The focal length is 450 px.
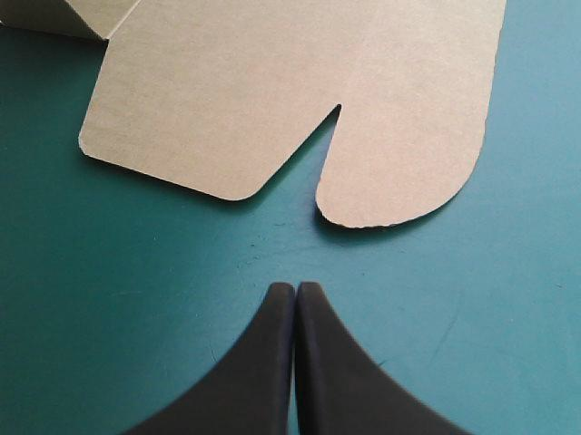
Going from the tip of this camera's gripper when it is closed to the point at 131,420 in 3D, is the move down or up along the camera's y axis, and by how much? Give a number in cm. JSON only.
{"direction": "down", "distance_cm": 7.5}

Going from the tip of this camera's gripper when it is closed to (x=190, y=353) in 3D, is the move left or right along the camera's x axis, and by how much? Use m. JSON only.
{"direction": "left", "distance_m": 0.052}

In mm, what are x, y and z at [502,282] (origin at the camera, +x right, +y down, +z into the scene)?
(122, 49, 259)

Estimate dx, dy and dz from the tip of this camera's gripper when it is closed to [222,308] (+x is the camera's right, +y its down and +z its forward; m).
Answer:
(-0.038, 0.029, 0.122)

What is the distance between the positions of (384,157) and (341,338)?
8.71 inches

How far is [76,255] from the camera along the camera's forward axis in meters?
0.256

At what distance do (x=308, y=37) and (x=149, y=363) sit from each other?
25.6cm

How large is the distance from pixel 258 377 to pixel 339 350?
0.018m

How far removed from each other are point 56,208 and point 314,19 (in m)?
0.236

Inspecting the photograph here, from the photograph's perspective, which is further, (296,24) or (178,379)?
(296,24)

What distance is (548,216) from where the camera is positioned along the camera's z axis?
281 mm

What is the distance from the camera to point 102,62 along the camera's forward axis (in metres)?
0.329

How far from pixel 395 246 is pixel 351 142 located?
78 mm

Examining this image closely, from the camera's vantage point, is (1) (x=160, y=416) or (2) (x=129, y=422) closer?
(1) (x=160, y=416)

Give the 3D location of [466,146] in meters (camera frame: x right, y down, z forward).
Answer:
(0.119, -0.034, 0.304)

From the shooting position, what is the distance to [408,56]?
345mm

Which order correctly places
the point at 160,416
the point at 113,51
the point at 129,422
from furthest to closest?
1. the point at 113,51
2. the point at 129,422
3. the point at 160,416

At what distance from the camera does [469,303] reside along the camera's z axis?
25.2cm

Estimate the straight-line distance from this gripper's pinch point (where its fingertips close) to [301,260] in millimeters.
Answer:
138

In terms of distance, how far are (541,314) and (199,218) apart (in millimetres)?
201

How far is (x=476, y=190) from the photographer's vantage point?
28.8 centimetres

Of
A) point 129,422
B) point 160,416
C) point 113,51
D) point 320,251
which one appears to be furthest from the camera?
point 113,51

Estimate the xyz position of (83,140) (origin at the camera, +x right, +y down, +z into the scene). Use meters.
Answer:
(-0.134, -0.036, 0.294)

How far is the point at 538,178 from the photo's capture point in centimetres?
29.4

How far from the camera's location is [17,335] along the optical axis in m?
0.233

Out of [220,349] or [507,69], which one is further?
[507,69]

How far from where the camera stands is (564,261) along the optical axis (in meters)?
0.266
